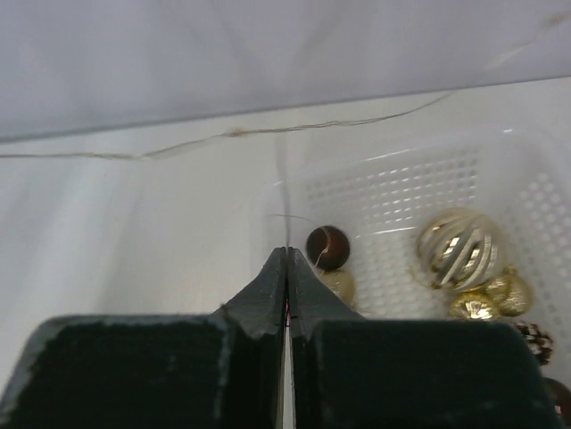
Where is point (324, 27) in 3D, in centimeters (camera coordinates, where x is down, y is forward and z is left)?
(-22.8, 41.7, -4.2)

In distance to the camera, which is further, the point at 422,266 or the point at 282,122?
the point at 282,122

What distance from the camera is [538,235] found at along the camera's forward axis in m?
0.297

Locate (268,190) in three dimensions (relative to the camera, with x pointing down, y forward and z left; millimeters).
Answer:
(-25, 336, 21)

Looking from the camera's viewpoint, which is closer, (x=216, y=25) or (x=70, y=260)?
(x=216, y=25)

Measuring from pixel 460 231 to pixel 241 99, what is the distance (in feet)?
1.263

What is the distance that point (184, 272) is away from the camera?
0.441m

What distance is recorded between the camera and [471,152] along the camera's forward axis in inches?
12.38

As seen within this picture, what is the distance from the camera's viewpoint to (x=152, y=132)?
0.588m

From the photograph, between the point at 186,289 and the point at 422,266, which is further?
the point at 186,289

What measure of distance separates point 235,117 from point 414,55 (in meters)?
0.272

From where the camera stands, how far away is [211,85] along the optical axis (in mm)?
523

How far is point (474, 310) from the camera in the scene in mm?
299

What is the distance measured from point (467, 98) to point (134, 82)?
48.1 centimetres

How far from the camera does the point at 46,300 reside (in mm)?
480

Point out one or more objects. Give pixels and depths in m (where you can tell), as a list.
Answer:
- gold openwork bauble (455,246): 0.293 m
- brown bauble (327,248): 0.352 m
- basket wall (393,188): 0.349 m
- wire (268,130)

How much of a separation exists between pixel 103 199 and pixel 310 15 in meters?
0.404

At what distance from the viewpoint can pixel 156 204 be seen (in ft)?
1.669
